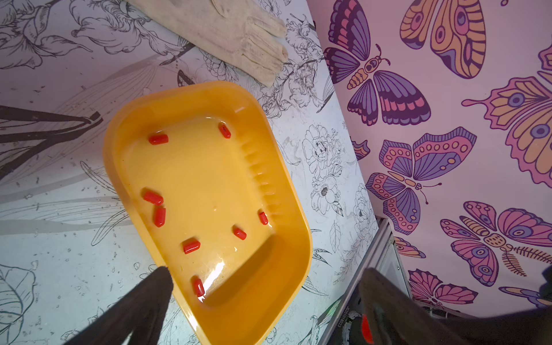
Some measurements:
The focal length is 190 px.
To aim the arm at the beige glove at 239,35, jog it 4.3 cm to the left and 12.6 cm up.
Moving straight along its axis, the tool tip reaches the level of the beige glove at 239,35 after 29.5 cm.
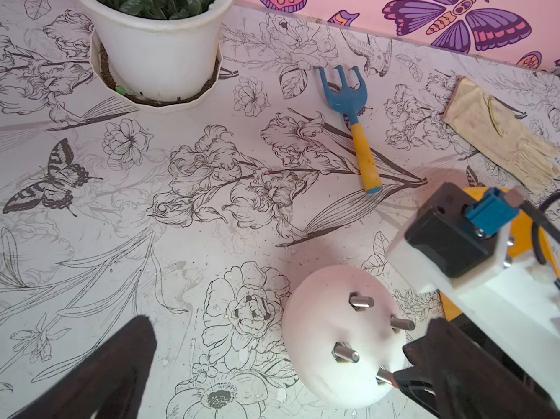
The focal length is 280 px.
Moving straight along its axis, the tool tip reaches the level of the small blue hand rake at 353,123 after 36.3 cm.
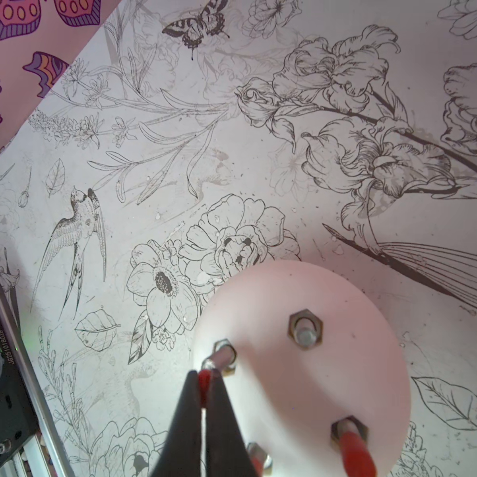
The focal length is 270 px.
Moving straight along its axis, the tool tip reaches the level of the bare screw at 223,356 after 2.2 cm.
